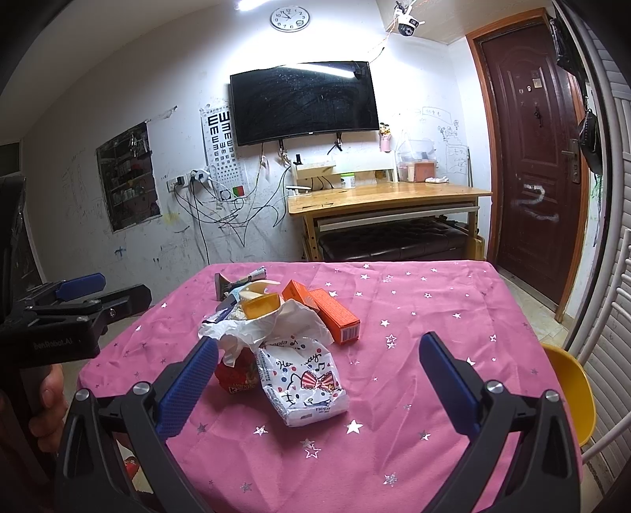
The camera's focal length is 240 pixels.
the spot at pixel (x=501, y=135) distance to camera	124.9 centimetres
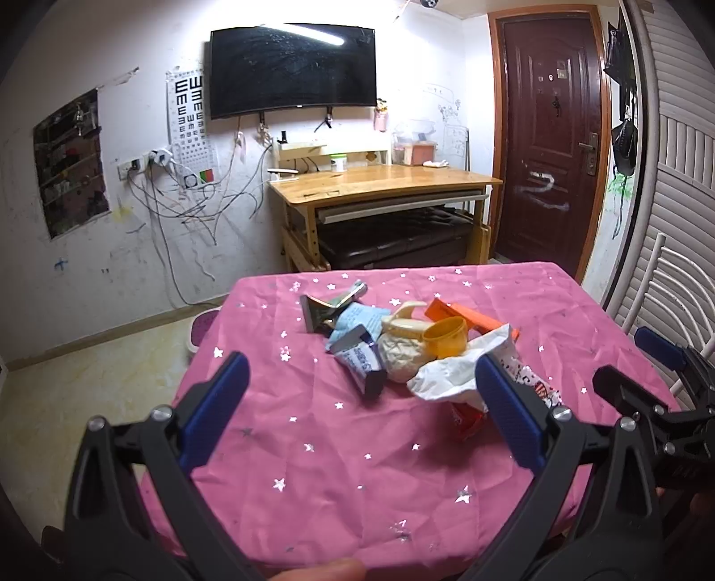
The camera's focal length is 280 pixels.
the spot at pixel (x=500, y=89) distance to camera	144.6 centimetres
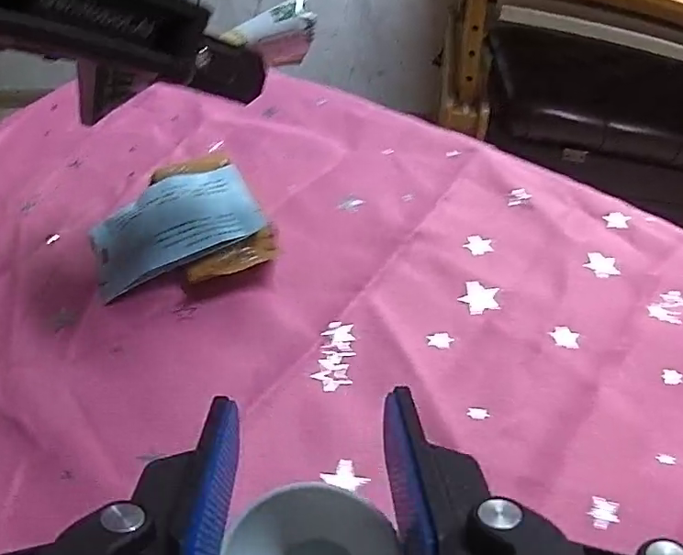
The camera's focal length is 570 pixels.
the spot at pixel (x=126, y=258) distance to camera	21.9 centimetres
